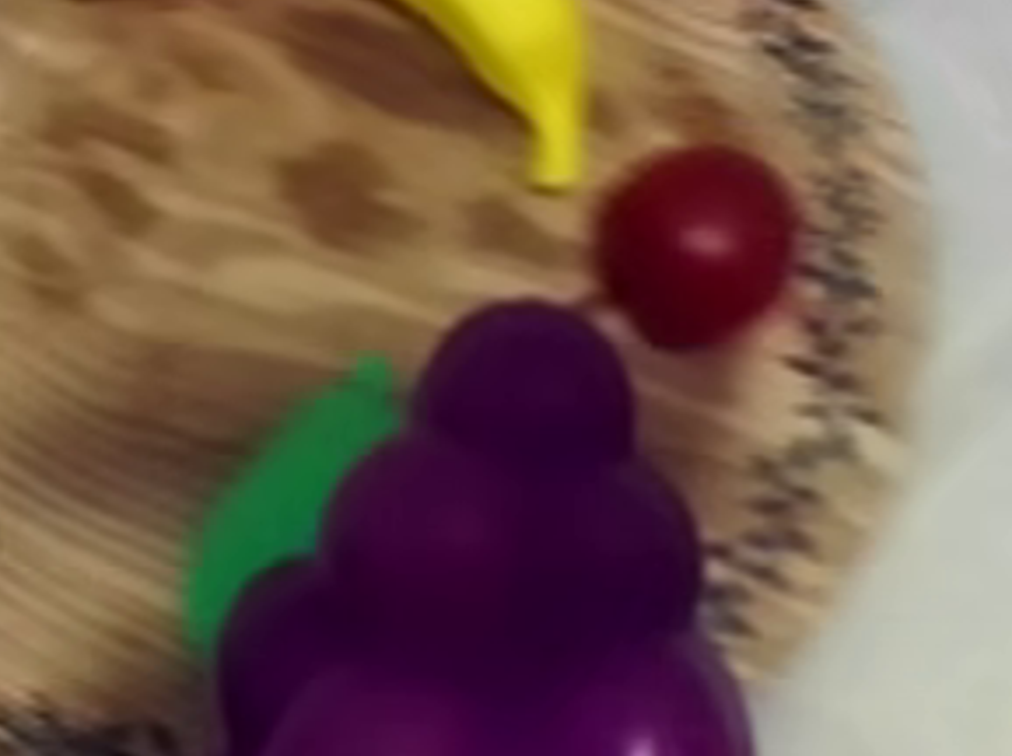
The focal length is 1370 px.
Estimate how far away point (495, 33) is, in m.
0.300
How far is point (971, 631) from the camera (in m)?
0.326
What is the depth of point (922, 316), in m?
0.322
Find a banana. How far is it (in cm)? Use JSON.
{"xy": [537, 57], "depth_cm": 30.4}
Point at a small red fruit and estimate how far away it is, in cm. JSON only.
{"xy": [698, 225], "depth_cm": 28.7}
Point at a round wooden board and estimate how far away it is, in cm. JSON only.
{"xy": [134, 197], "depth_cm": 31.7}
